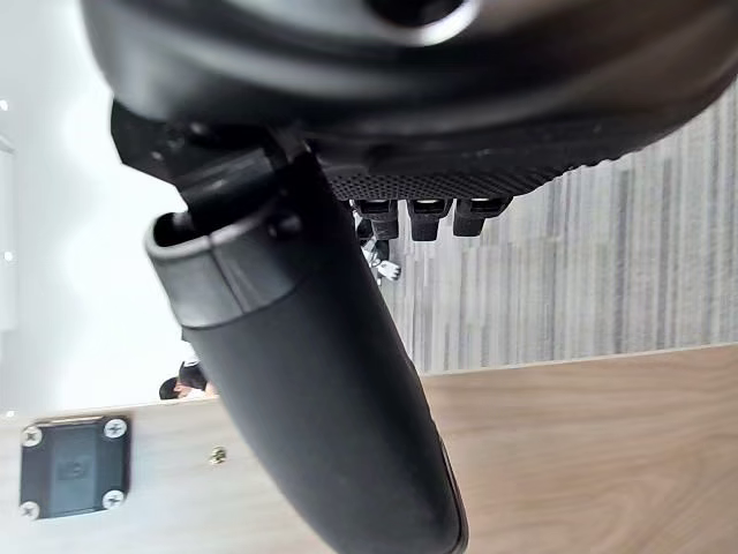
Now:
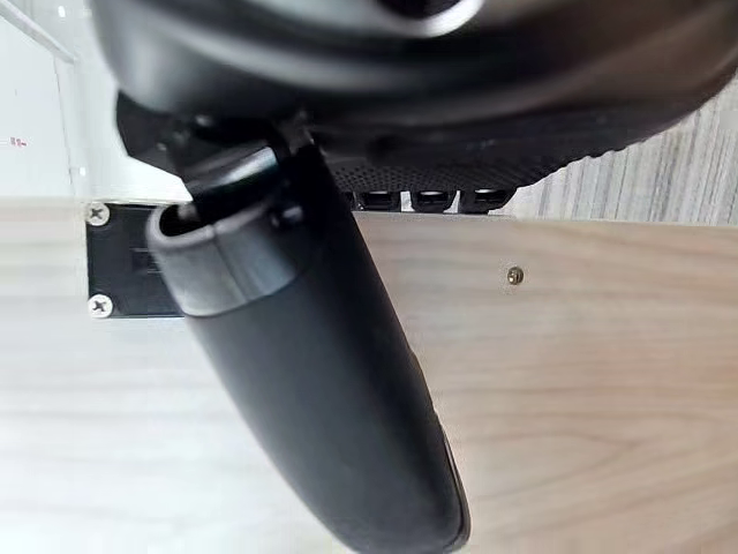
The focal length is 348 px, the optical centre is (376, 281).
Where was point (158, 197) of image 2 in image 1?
[95, 404]
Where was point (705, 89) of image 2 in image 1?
on the gripper
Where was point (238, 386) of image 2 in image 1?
on the gripper
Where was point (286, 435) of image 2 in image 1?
on the gripper
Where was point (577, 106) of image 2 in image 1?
on the gripper
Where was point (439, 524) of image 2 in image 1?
on the gripper
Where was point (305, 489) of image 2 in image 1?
on the gripper
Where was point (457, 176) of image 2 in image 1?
on the gripper
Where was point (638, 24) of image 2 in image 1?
on the gripper
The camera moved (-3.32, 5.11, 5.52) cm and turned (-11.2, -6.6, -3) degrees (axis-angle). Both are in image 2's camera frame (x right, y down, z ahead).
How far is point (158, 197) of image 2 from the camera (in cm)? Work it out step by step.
Same point in image 1: (95, 404)
Lens distortion: small
With the camera's turn undone = (95, 404) rotated by (11.2, 6.6, 3) degrees = (162, 313)
Shift in y = 313 - 197 = 116 px
Pixels from centre = 313 - 281 = 32 px
Depth = (focal length · move down - pixels from centre · move ahead) / shift = (348 · 5.11 - 32 · 5.52) / 116 = (1778.28 - 176.64) / 116 = 1601.64 / 116 = 13.8 cm
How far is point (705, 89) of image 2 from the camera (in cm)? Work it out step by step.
Same point in image 1: it moves with the camera, so can't triangulate
Depth ≈ 5.0 cm
